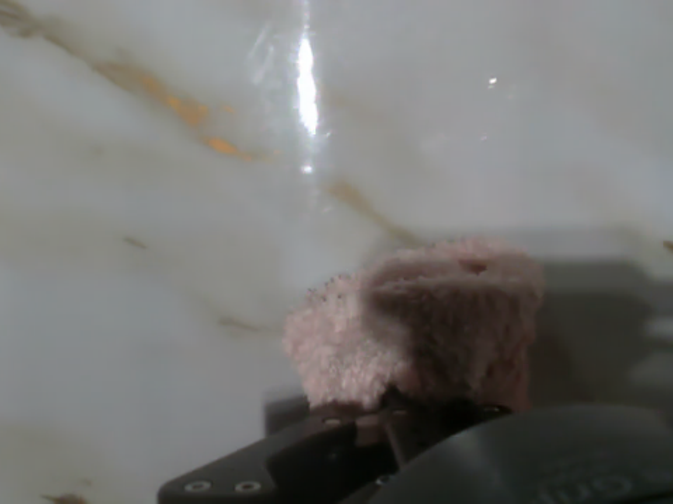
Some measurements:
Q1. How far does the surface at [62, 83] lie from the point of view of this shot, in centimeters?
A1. 21.9 cm

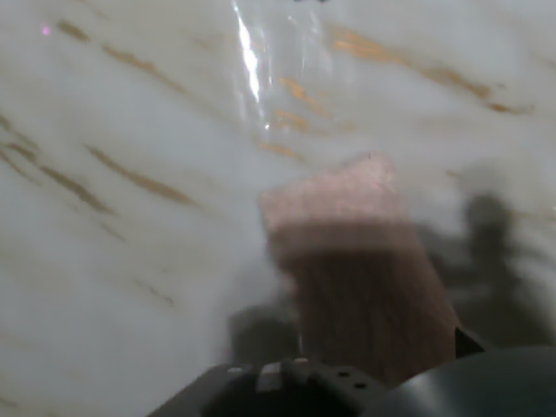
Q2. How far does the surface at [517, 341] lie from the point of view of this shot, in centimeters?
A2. 36.4 cm

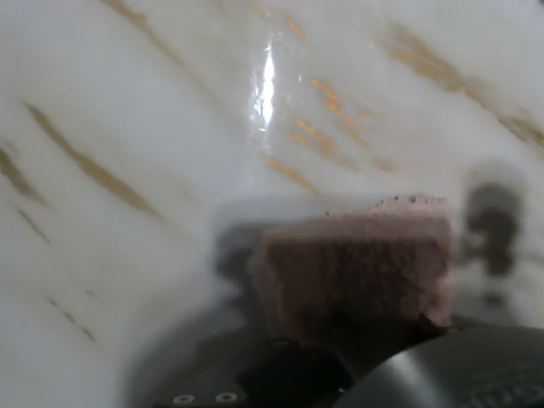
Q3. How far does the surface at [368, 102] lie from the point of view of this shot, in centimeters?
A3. 22.6 cm

